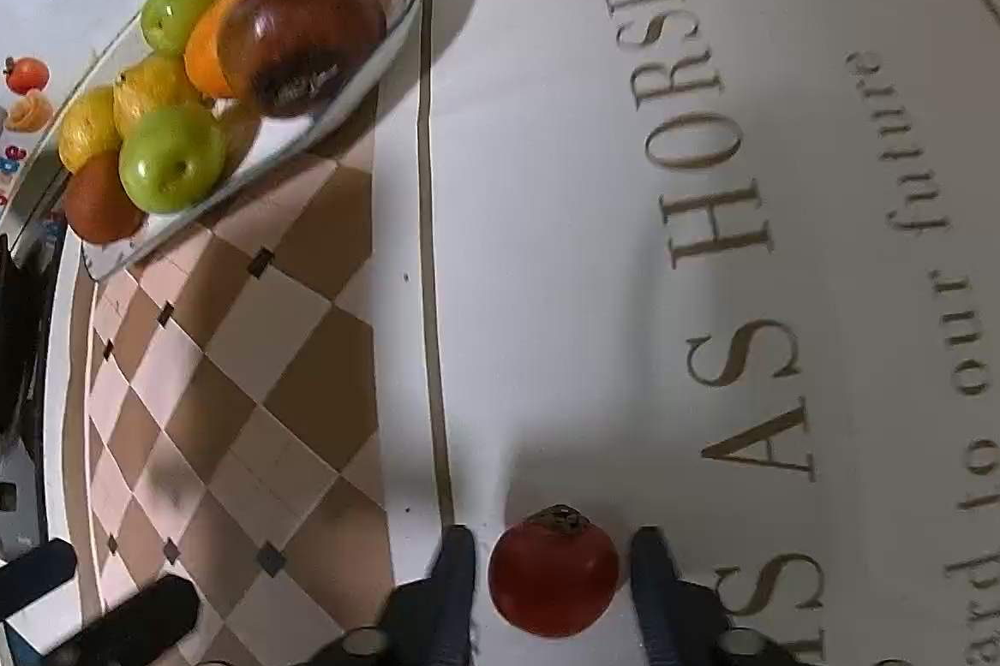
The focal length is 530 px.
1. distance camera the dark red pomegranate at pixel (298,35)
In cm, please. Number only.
13.0
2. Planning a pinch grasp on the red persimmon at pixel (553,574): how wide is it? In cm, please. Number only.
3.1
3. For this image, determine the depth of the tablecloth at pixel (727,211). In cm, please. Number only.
13.3
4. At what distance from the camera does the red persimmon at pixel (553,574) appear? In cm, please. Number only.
11.6
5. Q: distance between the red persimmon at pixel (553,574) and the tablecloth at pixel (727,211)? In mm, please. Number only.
105
